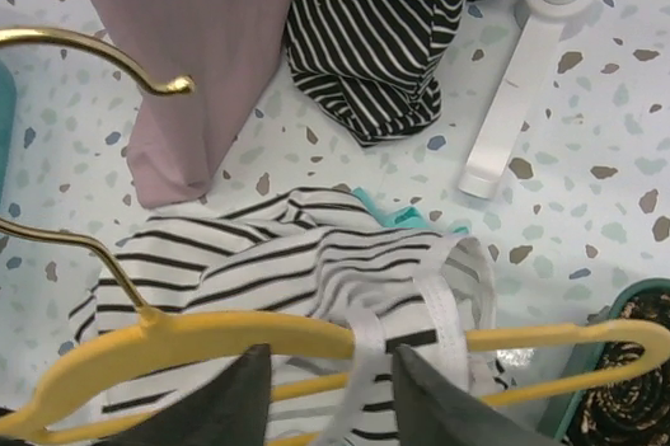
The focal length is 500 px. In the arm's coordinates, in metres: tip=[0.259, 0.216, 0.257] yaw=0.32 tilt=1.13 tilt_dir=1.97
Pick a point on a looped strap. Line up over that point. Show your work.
Looped strap: at (361, 346)
Spot straight below the gripper: (342, 366)
Offset right in the image ~ 0.007 m
Offset up in the image ~ 0.007 m
Image right, in the arm's axes = (cos(yaw), sin(yaw)) = (cos(0.32), sin(0.32)) = (0.949, 0.315)
Image up, in the arm's axes = (-sin(yaw), cos(yaw)) = (-0.315, 0.949)
Move = offset right * image right + offset up * image up = 0.007 * (0.949, 0.315) + 0.007 * (-0.315, 0.949) = (0.004, 0.009) m
Target = tip + move = (0.259, 0.216) + (0.004, 0.009) = (0.263, 0.225) m
Length of the move = sqrt(0.004**2 + 0.009**2) = 0.010 m
Already lined up (within 0.02 m)? 0.010 < 0.02, so yes
